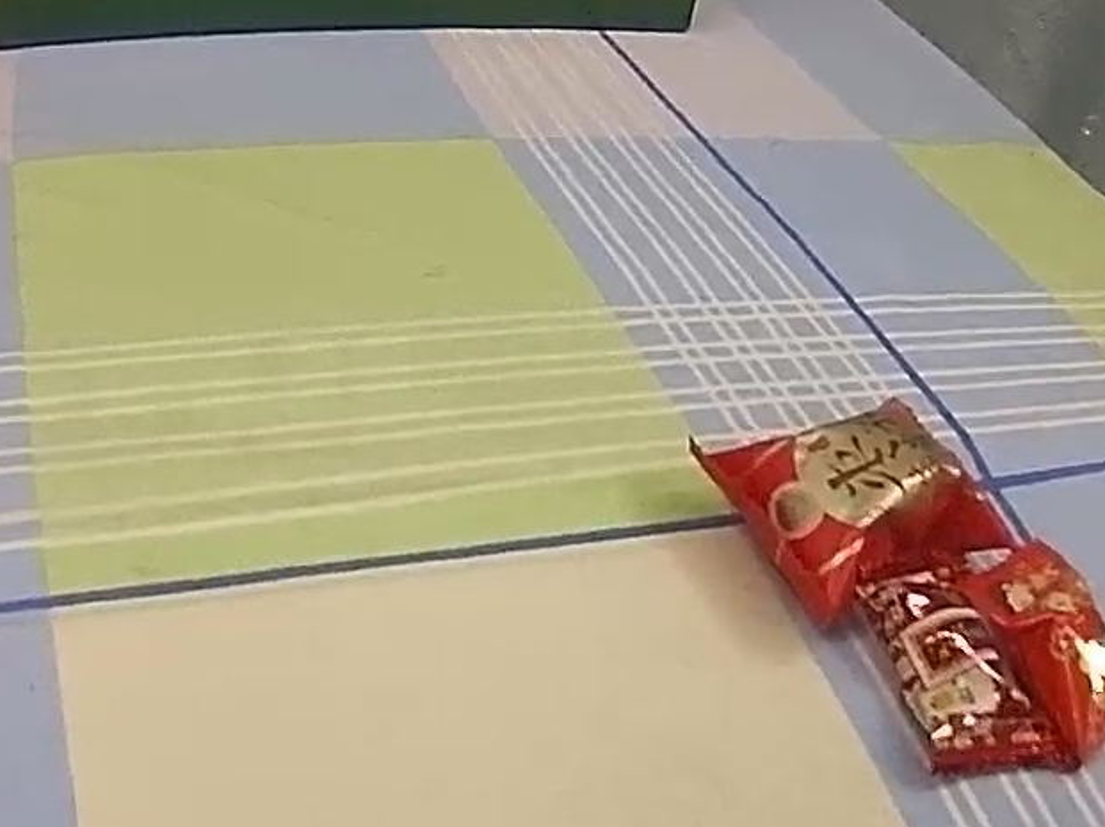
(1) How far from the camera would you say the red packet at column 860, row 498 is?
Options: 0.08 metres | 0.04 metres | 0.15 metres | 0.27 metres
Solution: 0.27 metres
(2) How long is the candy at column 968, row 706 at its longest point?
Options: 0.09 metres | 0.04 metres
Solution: 0.04 metres
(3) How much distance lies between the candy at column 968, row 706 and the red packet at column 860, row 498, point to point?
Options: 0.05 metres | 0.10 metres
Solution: 0.05 metres
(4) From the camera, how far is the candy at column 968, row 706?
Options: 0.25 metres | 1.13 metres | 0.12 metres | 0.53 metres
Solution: 0.25 metres
